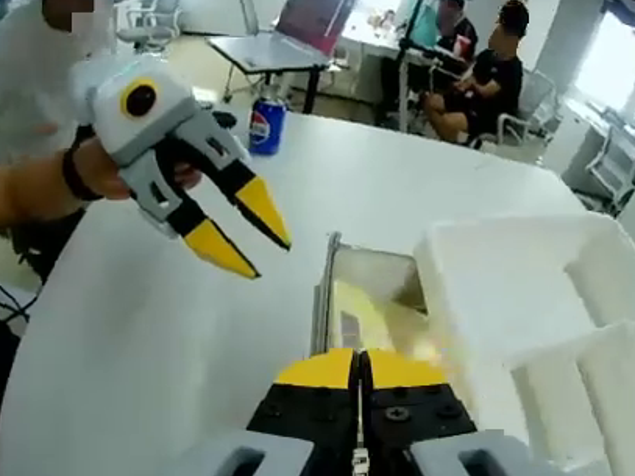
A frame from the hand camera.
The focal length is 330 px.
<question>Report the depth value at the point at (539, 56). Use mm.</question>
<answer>2763 millimetres</answer>
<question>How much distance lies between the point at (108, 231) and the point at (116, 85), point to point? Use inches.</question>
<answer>12.9 inches</answer>
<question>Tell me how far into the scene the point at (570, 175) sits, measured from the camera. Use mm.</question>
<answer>2331 millimetres</answer>
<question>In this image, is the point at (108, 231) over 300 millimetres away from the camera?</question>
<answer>Yep</answer>
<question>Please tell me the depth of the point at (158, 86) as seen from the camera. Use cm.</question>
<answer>18.3 centimetres</answer>
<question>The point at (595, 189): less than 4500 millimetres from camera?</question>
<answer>Yep</answer>
